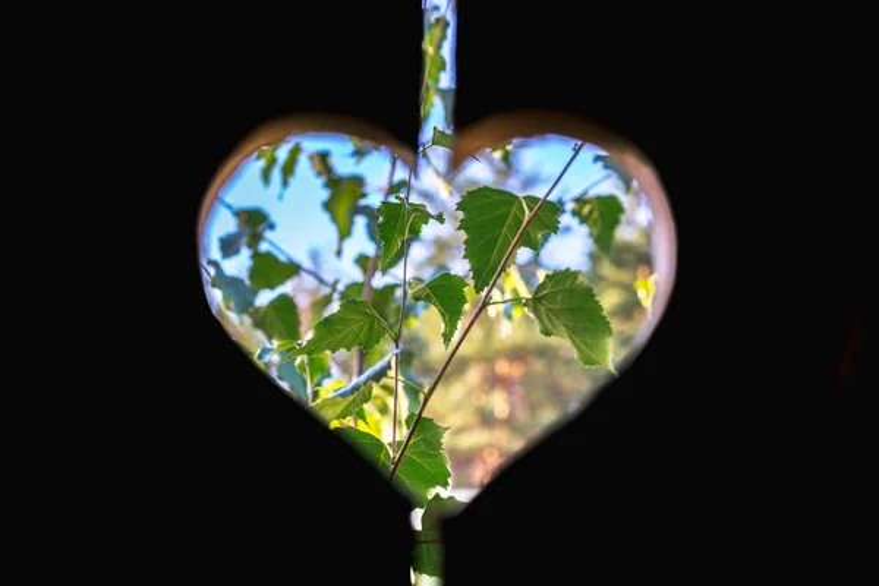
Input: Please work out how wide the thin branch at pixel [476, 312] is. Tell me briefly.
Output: Maybe 0.1 in.
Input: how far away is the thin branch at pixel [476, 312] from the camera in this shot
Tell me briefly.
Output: 19.1 in.
